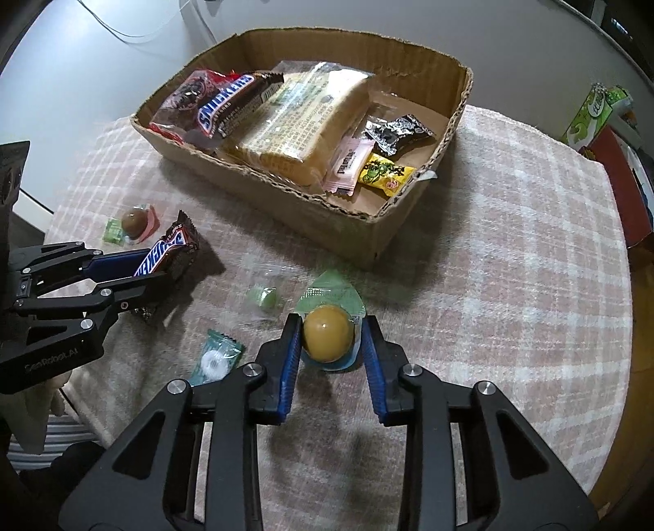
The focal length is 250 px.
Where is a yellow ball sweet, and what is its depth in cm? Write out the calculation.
Location: (328, 325)
Endpoints: (328, 304), (328, 362)
Apparent size = 362 - 304 = 58 px
True size ≈ 2.8 cm
Distance = focal length × true size / apparent size = 250 × 2.8 / 58 = 12.1 cm
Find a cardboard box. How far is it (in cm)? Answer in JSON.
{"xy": [357, 229], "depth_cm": 9.8}
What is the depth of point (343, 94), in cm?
15.1
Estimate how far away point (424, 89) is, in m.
0.168
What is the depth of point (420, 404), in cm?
6.1
